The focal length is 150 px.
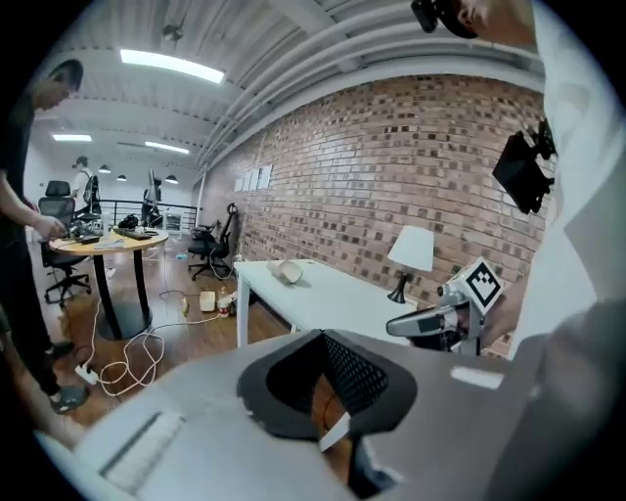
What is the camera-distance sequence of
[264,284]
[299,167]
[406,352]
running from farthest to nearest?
[299,167] → [264,284] → [406,352]

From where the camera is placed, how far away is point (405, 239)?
2.027ft

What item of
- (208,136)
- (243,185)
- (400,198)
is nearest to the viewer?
(400,198)

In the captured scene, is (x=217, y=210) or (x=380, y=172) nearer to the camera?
(x=380, y=172)

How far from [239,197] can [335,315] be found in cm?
239.2

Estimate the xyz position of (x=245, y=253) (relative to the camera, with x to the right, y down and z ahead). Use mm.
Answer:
(-974, 4, 1907)

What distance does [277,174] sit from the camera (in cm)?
148.0

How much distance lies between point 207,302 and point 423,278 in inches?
70.47

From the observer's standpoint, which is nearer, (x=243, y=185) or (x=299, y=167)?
(x=299, y=167)

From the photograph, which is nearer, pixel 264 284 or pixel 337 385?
pixel 337 385

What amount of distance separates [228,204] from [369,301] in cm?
288.1

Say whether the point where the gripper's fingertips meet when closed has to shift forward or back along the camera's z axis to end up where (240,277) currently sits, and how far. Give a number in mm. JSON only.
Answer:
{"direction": "forward", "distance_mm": 614}

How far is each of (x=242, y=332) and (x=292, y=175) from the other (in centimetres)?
136.4

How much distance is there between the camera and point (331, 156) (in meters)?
1.04

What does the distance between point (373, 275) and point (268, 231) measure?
46.24 inches

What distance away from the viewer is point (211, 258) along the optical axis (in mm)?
1933

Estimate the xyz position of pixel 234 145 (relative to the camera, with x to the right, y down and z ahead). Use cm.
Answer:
(-182.0, -238.8, 256.6)

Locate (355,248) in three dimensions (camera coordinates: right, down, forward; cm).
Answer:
(25.0, -3.6, 93.9)

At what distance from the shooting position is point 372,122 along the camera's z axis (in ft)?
2.68

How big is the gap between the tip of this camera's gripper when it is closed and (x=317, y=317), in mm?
359

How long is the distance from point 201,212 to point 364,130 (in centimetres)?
583.2

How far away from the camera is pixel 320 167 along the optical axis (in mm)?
1112

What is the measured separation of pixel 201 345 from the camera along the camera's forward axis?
2.806ft

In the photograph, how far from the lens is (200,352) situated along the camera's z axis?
31.17 inches

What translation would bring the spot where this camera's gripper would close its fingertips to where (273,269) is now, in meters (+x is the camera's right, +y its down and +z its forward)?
(-0.195, 0.015, 0.506)

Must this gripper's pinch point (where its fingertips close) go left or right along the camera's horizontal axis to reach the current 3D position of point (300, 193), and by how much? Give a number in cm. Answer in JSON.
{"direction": "left", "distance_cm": 15.2}

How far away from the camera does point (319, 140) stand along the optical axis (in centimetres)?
111.4
